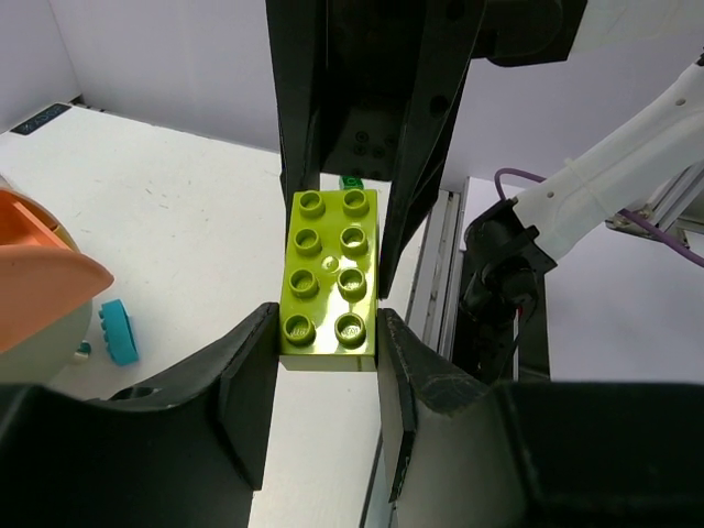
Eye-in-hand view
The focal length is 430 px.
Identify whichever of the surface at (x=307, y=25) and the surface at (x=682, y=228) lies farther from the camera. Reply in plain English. That would be the surface at (x=682, y=228).
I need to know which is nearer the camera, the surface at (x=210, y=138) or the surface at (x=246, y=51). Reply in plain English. That would be the surface at (x=246, y=51).
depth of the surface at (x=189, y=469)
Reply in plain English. 2.6in, roughly.
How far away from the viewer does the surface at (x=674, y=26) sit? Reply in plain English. 10.9in, roughly.
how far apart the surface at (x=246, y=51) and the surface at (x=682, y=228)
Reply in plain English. I get 29.6in.
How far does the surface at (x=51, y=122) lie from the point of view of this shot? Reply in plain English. Approximately 28.8in.
